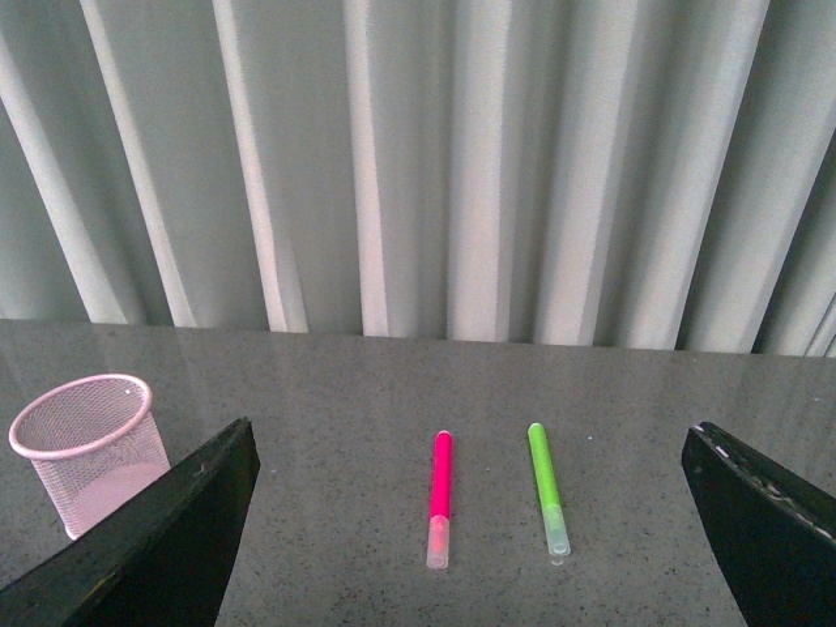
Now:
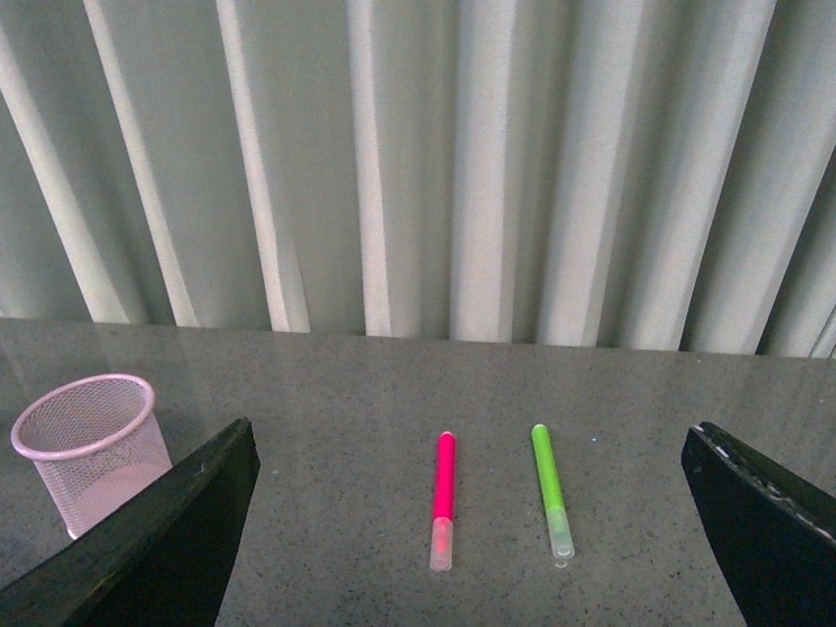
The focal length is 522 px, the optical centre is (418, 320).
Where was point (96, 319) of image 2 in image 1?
[94, 320]
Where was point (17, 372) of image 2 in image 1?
[16, 374]
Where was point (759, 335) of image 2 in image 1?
[755, 333]
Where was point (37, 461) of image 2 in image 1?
[35, 461]
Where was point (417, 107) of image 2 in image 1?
[413, 108]
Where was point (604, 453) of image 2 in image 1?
[600, 452]
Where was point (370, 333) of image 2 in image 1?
[367, 333]
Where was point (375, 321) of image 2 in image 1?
[373, 321]
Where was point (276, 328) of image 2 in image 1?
[273, 328]
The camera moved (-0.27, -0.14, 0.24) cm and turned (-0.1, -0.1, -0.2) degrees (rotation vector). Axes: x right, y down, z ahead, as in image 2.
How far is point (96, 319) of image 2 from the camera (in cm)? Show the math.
In image 1: (94, 320)
Lens distortion: small
Corrected for the turn = (94, 320) rotated by (0.1, 0.1, 0.2) degrees = (95, 318)
Shift in x = 95 - 96 = -1 px, too small to triangulate
Depth ≈ 71.6 cm
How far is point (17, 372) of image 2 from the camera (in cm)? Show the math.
In image 1: (16, 374)
Lens distortion: small
Corrected for the turn = (16, 374) rotated by (0.1, 0.1, 0.2) degrees = (17, 372)
Shift in x = 17 - 17 = 0 px, too small to triangulate
Depth ≈ 59.9 cm
